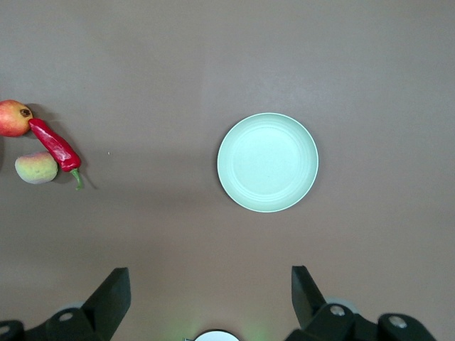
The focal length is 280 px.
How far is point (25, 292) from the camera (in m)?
0.707
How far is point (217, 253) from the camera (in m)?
0.676
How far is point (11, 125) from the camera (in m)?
0.572
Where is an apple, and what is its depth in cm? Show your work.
Location: (15, 114)
Edge pixels: (16, 101), (16, 136)
Span in the image = 136 - 101 = 35 px
True span ~ 7.5 cm
Distance from the camera = focal length * true span / span in the image = 280 * 7.5 / 35 = 60.0 cm
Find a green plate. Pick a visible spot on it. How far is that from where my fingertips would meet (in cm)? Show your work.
Where the fingertips would meet: pixel (211, 271), depth ~ 16.4 cm
Green plate: pixel (267, 154), depth ~ 62.2 cm
Ahead = object depth - fingertip depth = 62.2 - 16.4 = 45.8 cm
Right of the fingertips ~ 9.8 cm
Down from the fingertips ~ -9.8 cm
Total distance = sqrt(ahead**2 + right**2 + down**2) = sqrt(45.8**2 + 9.8**2 + (-9.8)**2) = 47.9 cm
